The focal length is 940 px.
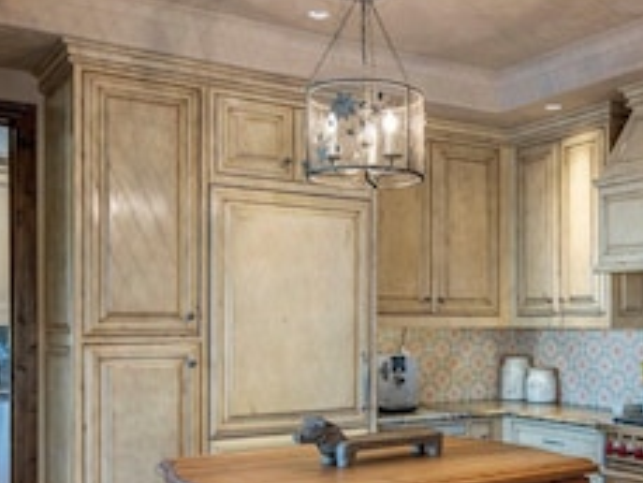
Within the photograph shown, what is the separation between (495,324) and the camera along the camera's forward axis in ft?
17.3

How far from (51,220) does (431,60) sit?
6.40 feet

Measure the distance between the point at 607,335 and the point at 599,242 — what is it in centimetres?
78

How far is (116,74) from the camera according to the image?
4206 mm

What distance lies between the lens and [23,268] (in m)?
4.60

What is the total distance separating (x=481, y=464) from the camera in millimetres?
2759

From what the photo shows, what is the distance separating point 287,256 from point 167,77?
917 mm

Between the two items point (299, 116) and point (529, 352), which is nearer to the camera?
point (299, 116)

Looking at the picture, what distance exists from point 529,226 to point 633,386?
107 cm

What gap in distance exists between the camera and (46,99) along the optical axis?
4.62 meters

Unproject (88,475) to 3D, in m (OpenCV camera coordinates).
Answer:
(-0.96, 0.98, 4.02)

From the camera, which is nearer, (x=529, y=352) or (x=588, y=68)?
(x=588, y=68)

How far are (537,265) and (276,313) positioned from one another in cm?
157

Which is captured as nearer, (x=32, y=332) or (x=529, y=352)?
(x=32, y=332)

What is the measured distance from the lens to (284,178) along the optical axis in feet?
14.8

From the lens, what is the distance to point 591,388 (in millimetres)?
5171

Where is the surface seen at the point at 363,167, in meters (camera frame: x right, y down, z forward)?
(0.14, -0.21, 2.90)

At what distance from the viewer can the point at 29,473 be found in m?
4.52

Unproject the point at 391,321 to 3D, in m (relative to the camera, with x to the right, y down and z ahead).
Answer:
(0.38, 0.43, 5.00)

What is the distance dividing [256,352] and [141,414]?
1.90 ft

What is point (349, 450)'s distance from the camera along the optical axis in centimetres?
282
